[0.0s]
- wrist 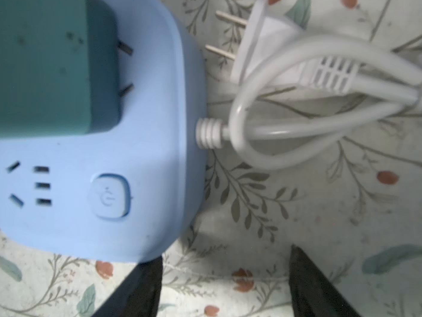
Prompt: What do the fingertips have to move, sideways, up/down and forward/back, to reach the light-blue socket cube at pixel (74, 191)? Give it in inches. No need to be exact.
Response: The light-blue socket cube at pixel (74, 191) is 2 inches left, 2 inches up and 0 inches back.

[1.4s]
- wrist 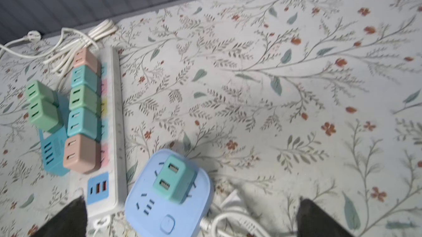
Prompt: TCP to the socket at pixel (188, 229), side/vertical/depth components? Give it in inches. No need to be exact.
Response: Looks like 0 inches left, 6 inches down and 3 inches forward.

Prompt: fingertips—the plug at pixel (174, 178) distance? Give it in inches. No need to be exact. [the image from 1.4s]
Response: Close to 6 inches.

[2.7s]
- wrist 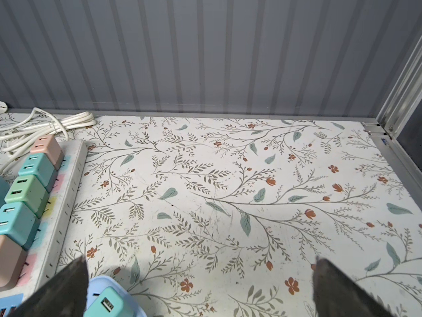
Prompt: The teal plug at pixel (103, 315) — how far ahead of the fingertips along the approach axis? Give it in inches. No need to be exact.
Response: 2 inches from the fingertips.

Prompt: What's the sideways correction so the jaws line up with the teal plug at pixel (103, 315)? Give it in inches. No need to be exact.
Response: 3 inches left or so.

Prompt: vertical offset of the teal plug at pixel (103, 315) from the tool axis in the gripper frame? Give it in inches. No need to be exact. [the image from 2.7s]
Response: Jog 5 inches down.

